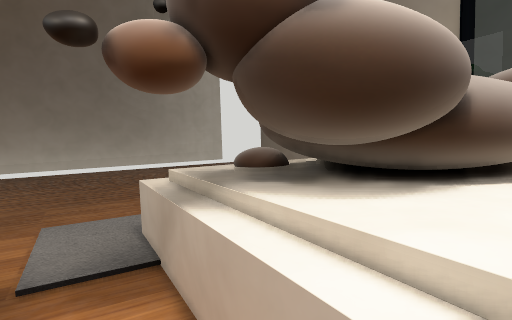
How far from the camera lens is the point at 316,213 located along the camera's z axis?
2.116 feet

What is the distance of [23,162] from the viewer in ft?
18.295

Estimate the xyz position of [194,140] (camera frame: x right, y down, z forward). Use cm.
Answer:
(-140.0, -44.4, 711.0)

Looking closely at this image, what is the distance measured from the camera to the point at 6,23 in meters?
5.356

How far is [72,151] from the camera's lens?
19.487ft

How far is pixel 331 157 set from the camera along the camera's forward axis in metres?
1.166

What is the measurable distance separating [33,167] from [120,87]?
7.068ft

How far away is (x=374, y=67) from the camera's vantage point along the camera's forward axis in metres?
0.726

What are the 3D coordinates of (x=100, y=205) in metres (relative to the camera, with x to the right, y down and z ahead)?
(-1.299, 0.380, 2.608)

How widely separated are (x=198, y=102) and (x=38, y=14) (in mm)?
3260

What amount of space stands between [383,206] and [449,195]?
22.5 centimetres

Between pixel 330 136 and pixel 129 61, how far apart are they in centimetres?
59.1

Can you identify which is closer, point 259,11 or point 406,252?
point 406,252

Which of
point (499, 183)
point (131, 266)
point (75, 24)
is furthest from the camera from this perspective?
point (131, 266)

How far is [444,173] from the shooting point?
117.9 cm

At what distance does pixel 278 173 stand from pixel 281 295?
0.836 m

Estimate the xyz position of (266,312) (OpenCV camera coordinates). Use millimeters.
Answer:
(19, 273, 560)

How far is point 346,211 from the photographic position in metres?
0.654

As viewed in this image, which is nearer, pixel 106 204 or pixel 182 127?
pixel 106 204

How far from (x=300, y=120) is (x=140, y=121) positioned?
6.219m

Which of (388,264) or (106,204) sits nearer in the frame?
(388,264)

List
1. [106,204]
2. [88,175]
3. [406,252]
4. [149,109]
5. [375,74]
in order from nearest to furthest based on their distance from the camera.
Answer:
1. [406,252]
2. [375,74]
3. [106,204]
4. [88,175]
5. [149,109]

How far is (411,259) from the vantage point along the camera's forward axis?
447 mm
